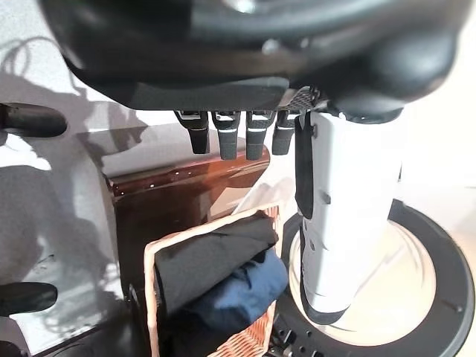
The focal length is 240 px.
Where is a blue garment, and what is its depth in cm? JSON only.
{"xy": [236, 301], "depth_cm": 35.2}
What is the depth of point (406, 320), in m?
0.389
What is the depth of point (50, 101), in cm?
49.8
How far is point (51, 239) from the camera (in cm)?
52.5
